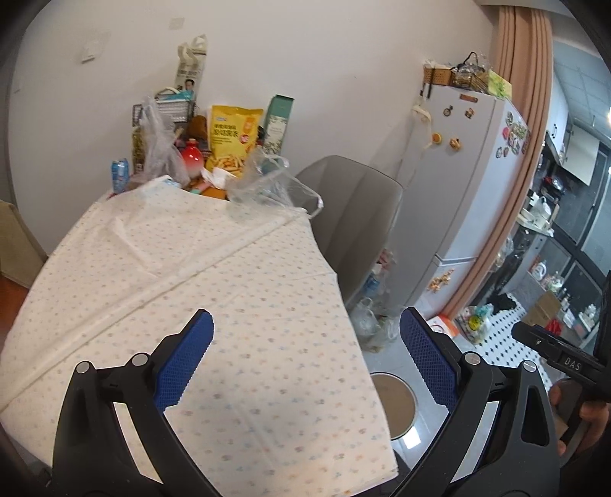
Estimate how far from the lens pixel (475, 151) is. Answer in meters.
0.787 meters.

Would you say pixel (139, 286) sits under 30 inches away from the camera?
Yes.

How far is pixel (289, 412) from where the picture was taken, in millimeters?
250 millimeters.

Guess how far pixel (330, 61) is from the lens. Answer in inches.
34.1 inches.

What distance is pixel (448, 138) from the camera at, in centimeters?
90.6 centimeters.

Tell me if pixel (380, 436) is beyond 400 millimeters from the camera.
No.

